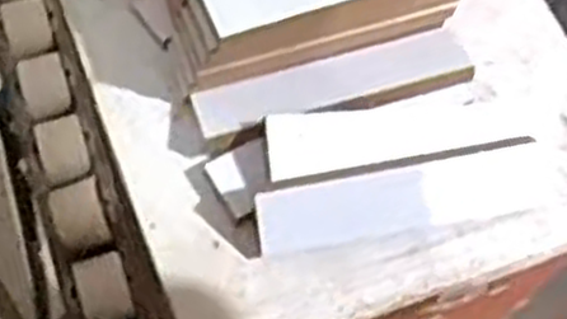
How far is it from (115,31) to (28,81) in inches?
8.26

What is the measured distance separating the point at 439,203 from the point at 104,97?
0.794ft

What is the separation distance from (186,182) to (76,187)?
0.551ft

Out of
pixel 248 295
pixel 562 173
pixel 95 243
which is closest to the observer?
pixel 95 243

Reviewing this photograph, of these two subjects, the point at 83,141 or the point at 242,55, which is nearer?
the point at 83,141

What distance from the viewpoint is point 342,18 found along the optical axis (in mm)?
655

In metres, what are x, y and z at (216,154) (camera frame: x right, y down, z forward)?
(-0.045, -0.003, 0.668)

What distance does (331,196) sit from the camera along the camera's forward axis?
64.4 cm

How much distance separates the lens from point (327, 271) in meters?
0.652

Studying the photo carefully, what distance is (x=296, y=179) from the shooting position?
0.644 meters

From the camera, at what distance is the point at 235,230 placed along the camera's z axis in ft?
2.143

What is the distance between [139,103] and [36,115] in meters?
0.165

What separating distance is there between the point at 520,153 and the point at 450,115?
5.4 centimetres

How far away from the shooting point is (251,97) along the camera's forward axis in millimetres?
668

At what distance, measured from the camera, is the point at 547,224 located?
687 millimetres

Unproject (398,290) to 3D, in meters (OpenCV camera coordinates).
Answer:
(0.074, 0.085, 0.650)

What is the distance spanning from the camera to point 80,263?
1.601 ft

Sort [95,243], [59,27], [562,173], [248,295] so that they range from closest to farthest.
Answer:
[95,243] → [59,27] → [248,295] → [562,173]

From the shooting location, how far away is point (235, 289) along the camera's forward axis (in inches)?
25.26

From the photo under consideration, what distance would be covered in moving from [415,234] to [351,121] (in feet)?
0.281

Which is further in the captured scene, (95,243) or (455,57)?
(455,57)

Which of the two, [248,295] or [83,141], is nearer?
[83,141]

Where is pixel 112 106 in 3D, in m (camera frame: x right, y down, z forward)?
(-0.120, -0.038, 0.690)
